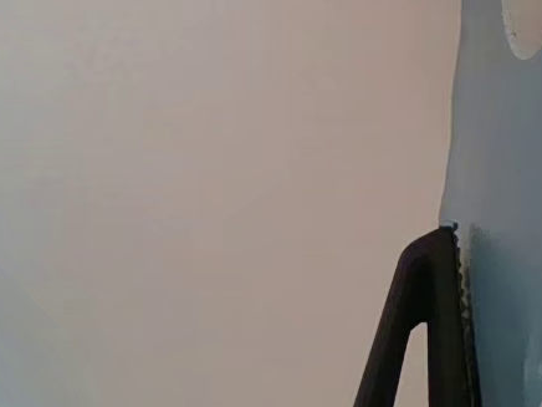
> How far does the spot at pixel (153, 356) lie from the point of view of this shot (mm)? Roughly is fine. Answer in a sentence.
Seen from the camera, the spot at pixel (153, 356) lies at a depth of 421 millimeters.
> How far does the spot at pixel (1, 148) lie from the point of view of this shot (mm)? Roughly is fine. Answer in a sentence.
Seen from the camera, the spot at pixel (1, 148) lies at a depth of 411 millimeters.
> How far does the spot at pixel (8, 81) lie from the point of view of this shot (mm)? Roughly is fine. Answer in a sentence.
Seen from the camera, the spot at pixel (8, 81) lies at a depth of 360 millimeters.
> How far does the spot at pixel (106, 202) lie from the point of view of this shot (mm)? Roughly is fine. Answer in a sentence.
Seen from the camera, the spot at pixel (106, 202) lies at a depth of 356 millimeters.
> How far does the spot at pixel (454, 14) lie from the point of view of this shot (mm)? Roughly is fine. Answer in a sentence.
Seen from the camera, the spot at pixel (454, 14) lies at a depth of 170 millimeters.
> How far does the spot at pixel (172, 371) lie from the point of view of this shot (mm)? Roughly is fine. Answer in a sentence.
Seen from the camera, the spot at pixel (172, 371) lies at a depth of 415 millimeters.
